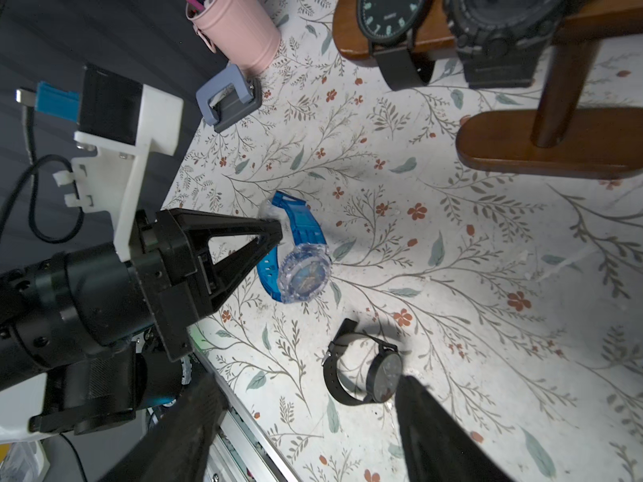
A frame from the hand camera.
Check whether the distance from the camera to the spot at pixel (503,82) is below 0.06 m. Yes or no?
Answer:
no
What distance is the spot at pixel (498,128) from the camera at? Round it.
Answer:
about 0.24 m
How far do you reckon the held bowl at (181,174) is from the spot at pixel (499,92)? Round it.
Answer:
held bowl not found
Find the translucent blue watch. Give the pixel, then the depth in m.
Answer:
(304,271), 0.16 m
